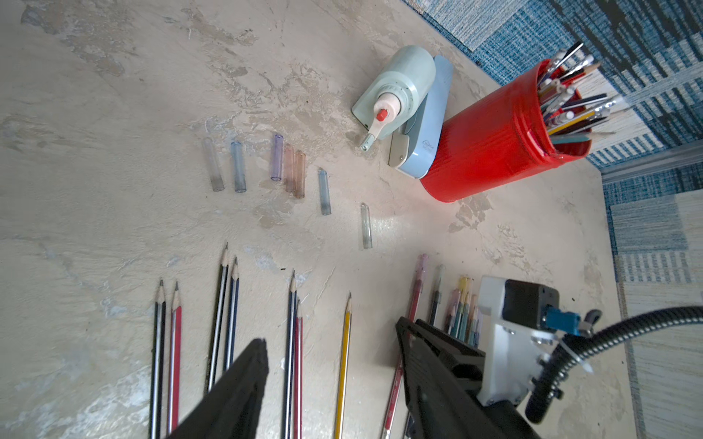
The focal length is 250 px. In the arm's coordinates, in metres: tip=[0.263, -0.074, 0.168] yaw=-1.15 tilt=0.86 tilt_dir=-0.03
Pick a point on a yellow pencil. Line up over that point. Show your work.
Yellow pencil: at (348, 314)
Going straight down, the gripper lands at: (266, 316)
Gap right in the image ~ 0.081 m
Gap up in the image ~ -0.002 m
Image right, in the arm's axes = (cos(yaw), sin(yaw)) = (cos(-1.15), sin(-1.15)) = (0.408, -0.913)
Image up, in the arm's axes = (-sin(yaw), cos(yaw)) = (0.913, 0.408)
Move = gap right * image right + gap up * image up = 0.081 * (0.408, -0.913) + (-0.002) * (0.913, 0.408) = (0.031, -0.075) m
Goal = tip + move = (0.263, -0.074) + (0.031, -0.075) = (0.294, -0.149) m
Distance to move = sqrt(0.031**2 + (-0.075)**2) = 0.081 m
Lined up already (within 0.02 m)? 0.081 >= 0.02, so no
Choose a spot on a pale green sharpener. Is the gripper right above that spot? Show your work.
Pale green sharpener: at (406, 77)
Going straight down, the gripper lands at: (266, 316)
Gap right in the image ~ 0.106 m
Gap up in the image ~ 0.215 m
Image right, in the arm's axes = (cos(yaw), sin(yaw)) = (cos(-1.15), sin(-1.15)) = (0.408, -0.913)
Image up, in the arm's axes = (-sin(yaw), cos(yaw)) = (0.913, 0.408)
Move = gap right * image right + gap up * image up = 0.106 * (0.408, -0.913) + 0.215 * (0.913, 0.408) = (0.240, -0.009) m
Goal = tip + move = (0.263, -0.074) + (0.240, -0.009) = (0.503, -0.083) m
Distance to move = sqrt(0.240**2 + (-0.009)**2) = 0.240 m
Lined up (within 0.02 m)? 0.240 >= 0.02, so no
